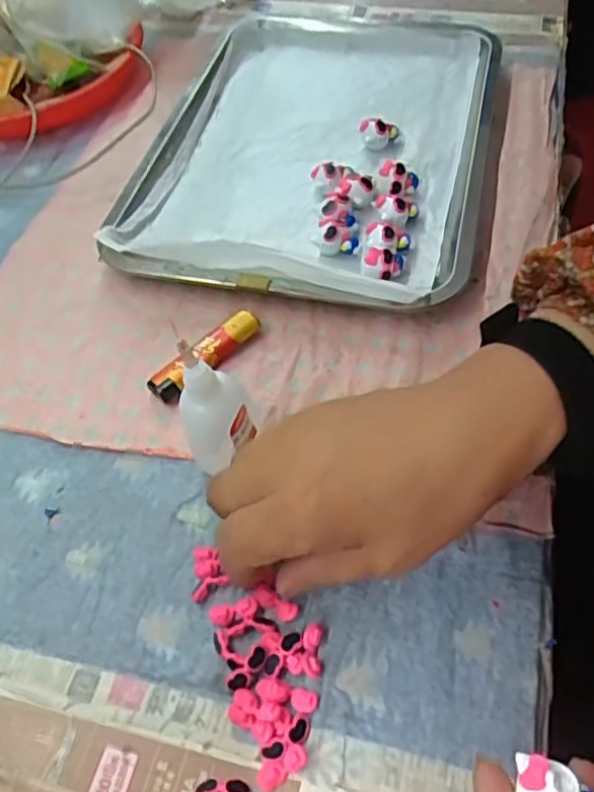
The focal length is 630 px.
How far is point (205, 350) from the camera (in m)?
0.39
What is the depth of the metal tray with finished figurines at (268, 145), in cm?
50.1
